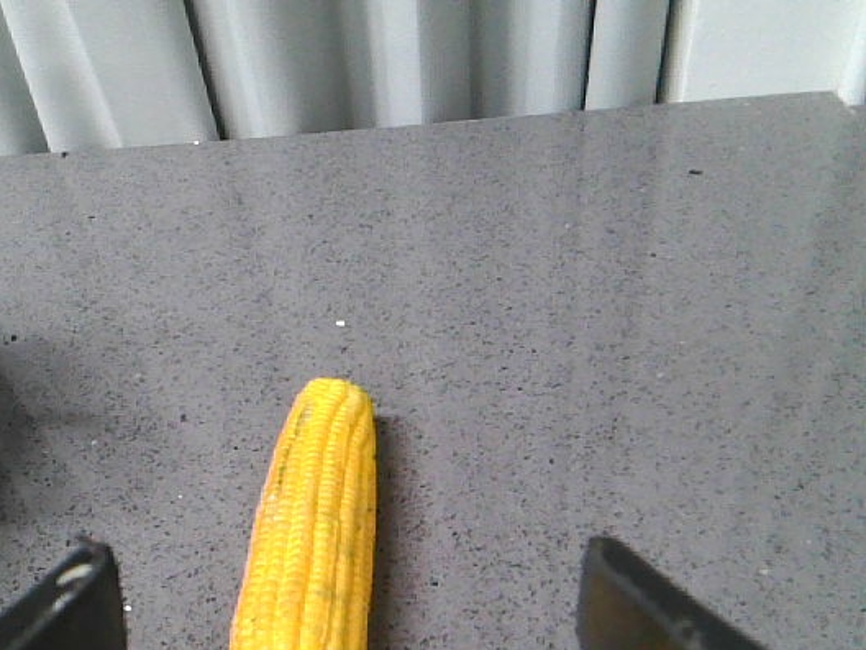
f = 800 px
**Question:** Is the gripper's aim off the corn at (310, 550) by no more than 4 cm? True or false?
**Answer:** false

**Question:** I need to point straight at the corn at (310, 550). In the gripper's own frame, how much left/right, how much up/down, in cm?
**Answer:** It's 1.2 cm left and 9.6 cm down in the gripper's frame.

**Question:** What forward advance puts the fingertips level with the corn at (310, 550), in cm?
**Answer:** About 16.1 cm along the axis.

